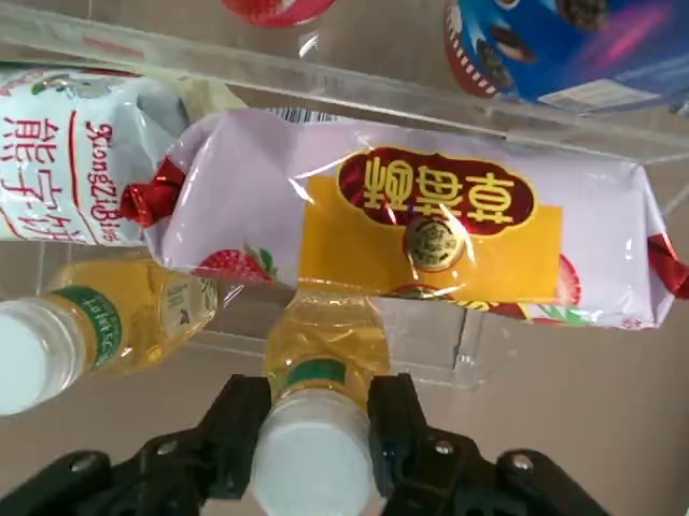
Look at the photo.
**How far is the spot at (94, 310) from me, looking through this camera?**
Estimated at 0.178 metres.

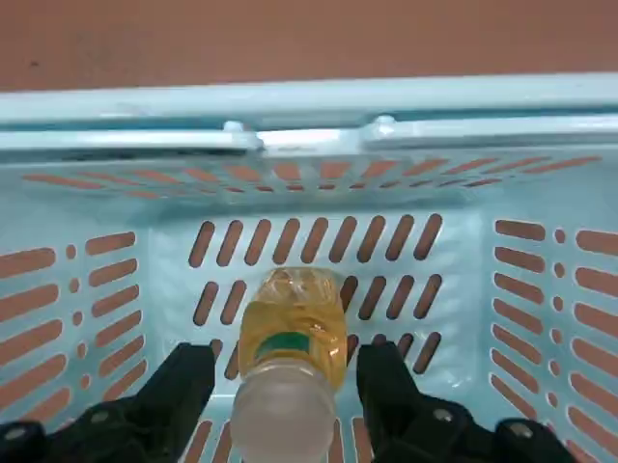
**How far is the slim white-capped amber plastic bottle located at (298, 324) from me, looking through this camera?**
Estimated at 0.192 metres.

